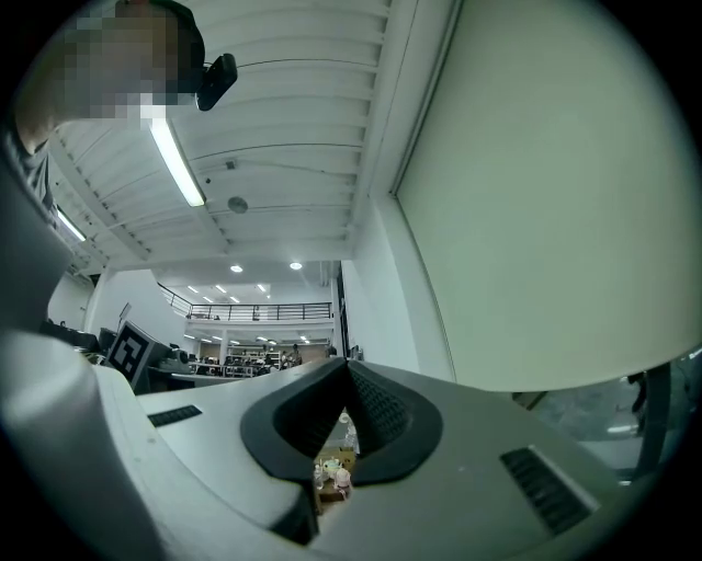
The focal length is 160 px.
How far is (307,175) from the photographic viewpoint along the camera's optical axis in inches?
57.49

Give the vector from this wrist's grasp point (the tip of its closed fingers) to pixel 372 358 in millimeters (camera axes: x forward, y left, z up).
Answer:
(1506, -270, -784)

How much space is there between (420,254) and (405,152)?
81.5 centimetres

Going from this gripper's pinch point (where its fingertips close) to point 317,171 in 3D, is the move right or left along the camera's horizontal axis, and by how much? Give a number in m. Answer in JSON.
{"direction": "left", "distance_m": 0.279}

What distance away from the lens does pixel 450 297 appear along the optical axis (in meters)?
0.815

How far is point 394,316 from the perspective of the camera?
3.560ft

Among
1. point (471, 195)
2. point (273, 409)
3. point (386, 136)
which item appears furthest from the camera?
point (386, 136)

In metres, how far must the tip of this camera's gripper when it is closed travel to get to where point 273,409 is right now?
0.058

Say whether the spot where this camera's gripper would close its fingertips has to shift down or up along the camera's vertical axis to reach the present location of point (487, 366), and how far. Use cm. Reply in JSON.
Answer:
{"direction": "down", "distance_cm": 32.9}

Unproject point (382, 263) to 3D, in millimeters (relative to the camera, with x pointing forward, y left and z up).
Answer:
(1288, -278, 120)

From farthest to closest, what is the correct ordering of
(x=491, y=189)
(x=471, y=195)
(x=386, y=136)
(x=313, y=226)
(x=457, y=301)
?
(x=313, y=226) → (x=386, y=136) → (x=457, y=301) → (x=471, y=195) → (x=491, y=189)

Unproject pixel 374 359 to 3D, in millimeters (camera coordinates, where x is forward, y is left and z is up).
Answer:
(1551, -276, -819)

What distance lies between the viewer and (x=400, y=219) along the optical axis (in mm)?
1256

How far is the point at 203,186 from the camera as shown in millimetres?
1286

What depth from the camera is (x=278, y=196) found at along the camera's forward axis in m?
1.622

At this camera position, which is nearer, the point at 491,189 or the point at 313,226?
the point at 491,189

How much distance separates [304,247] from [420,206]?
5.555ft

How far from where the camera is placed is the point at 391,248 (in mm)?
1105

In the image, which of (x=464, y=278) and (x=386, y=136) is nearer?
(x=464, y=278)

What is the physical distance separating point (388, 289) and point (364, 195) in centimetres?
99.3

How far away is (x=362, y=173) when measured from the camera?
134.3 cm

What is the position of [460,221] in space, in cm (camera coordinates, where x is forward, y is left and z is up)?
(70.9, -56.4, 28.4)

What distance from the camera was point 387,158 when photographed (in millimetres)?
1150

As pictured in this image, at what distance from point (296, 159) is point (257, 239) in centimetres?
131.9

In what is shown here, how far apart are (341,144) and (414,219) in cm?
92.3

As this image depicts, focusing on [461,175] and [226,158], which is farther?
[226,158]

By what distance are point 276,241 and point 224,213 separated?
0.810 meters
